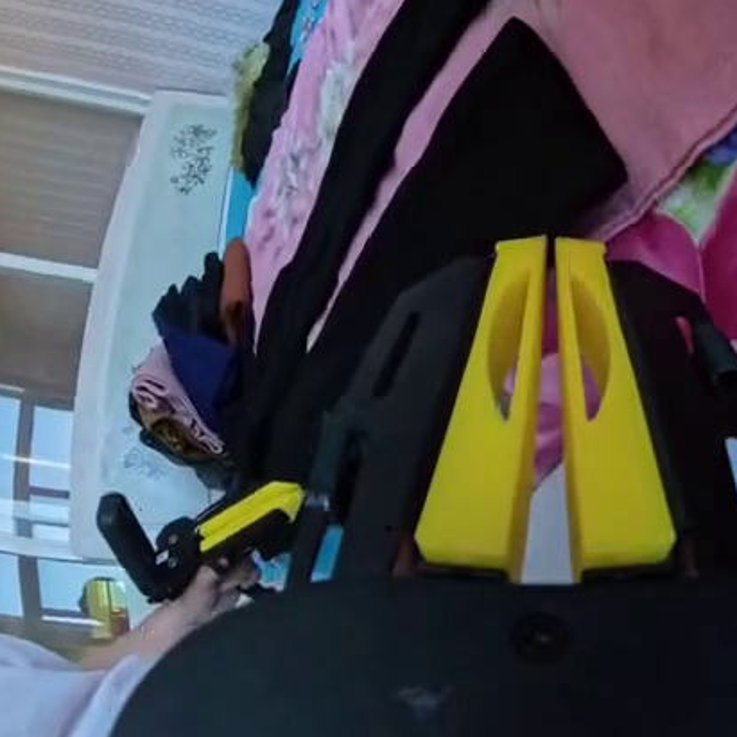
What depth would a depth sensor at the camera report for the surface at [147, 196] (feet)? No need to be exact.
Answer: About 6 ft.
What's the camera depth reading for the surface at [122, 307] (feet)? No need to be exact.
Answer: About 6 ft.
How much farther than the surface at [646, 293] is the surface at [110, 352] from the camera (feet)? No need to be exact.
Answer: About 5 ft.
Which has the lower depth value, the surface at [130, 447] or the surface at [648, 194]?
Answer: The surface at [648, 194].
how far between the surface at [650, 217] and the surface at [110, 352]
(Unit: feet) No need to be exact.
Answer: About 6 ft.
